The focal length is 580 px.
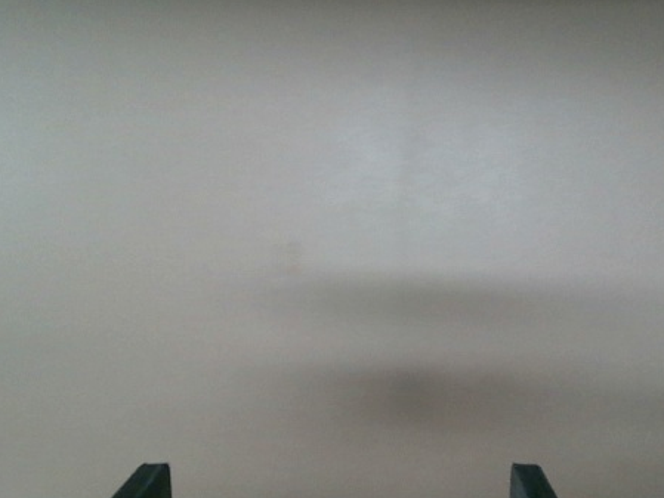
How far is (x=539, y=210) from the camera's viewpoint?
0.435 metres

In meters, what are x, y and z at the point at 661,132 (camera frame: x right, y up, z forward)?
(0.249, 0.088, 0.414)

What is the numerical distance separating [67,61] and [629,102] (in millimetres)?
458

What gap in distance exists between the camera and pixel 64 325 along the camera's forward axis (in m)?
0.520

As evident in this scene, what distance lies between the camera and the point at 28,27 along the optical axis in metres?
0.509

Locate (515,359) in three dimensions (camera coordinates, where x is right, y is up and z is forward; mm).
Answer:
(146, -88, 445)

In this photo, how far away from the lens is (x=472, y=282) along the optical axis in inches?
17.64

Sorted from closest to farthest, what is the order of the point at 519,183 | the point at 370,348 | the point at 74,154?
the point at 519,183 < the point at 370,348 < the point at 74,154

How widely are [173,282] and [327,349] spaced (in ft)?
0.469

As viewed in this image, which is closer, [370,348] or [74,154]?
[370,348]

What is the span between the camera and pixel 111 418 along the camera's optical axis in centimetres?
51.6

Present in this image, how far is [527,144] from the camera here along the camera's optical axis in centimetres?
43.4

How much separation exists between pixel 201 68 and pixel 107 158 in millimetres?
112

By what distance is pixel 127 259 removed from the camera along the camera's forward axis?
1.654 feet

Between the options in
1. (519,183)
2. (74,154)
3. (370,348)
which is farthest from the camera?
(74,154)

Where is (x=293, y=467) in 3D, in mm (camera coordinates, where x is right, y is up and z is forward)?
(-32, -186, 486)

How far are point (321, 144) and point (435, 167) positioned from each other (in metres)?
0.093

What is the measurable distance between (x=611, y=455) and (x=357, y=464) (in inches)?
8.09

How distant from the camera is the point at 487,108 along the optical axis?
0.438m

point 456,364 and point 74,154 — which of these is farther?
point 74,154

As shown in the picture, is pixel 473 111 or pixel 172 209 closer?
pixel 473 111

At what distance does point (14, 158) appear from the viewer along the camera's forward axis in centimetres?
51.9

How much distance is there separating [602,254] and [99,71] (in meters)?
0.437
